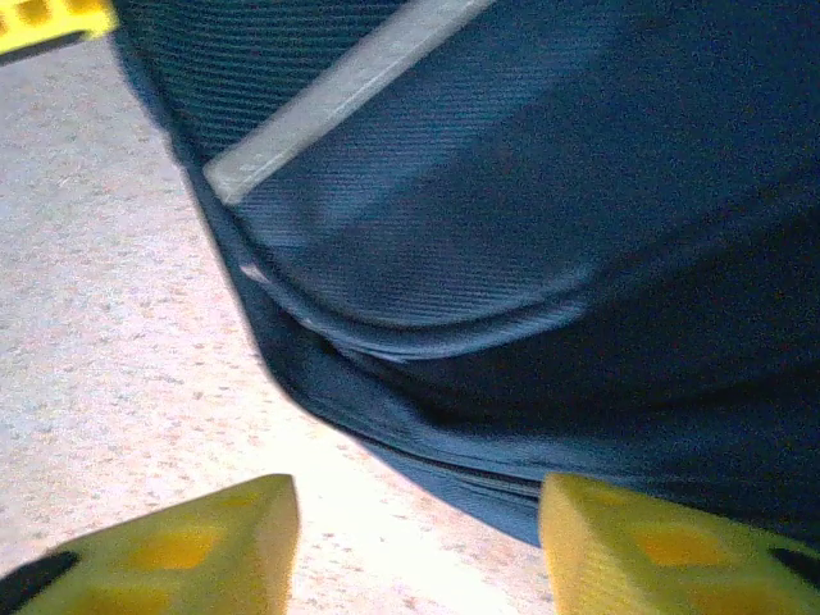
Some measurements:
Along the gripper frame's vertical axis, how far is the light grey strip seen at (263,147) from where the gripper points in meters? Answer: 0.056 m up
If you want to line up with the light grey strip, is it a left or a right move? Answer: left
Looking at this photo, what's the depth of the light grey strip in meters? Answer: about 0.109 m
